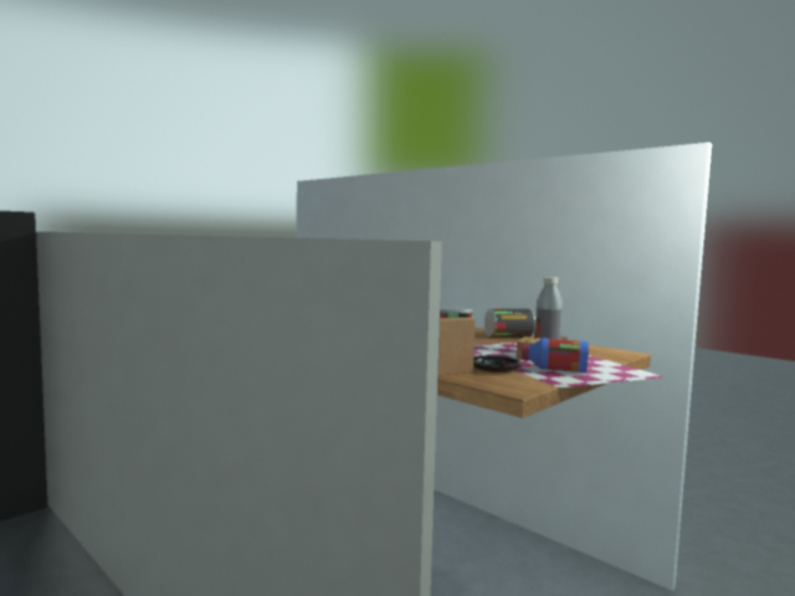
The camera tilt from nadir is 84°.
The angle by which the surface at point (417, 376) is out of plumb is 0°.
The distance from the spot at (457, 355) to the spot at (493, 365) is 7 cm.
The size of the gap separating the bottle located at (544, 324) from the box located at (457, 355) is 24 cm.
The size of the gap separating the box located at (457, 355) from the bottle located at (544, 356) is 10 cm.
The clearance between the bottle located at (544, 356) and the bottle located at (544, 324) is 11 cm.
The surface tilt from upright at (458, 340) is 0°.
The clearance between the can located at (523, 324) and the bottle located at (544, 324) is 13 cm.
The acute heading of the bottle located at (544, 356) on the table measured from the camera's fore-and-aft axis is 76°.
